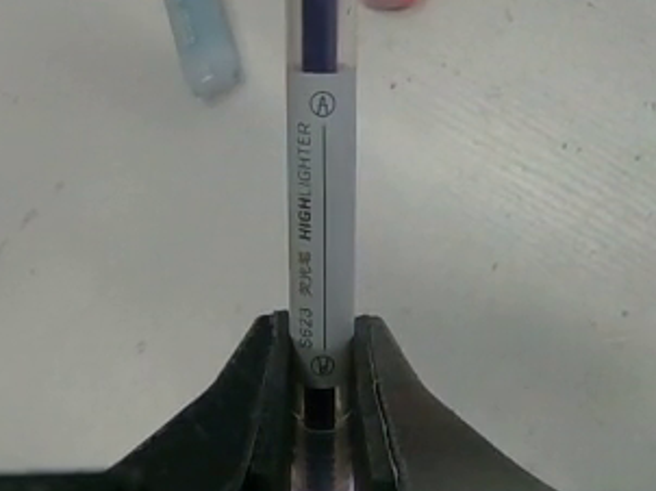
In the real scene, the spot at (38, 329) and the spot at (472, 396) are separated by 8 in, point to point.
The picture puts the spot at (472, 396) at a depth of 11 in.
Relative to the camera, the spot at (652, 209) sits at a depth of 11 in.
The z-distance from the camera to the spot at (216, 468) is 3 in.
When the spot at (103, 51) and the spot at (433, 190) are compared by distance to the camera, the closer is the spot at (433, 190).
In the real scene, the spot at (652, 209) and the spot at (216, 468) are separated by 9 in, point to point.
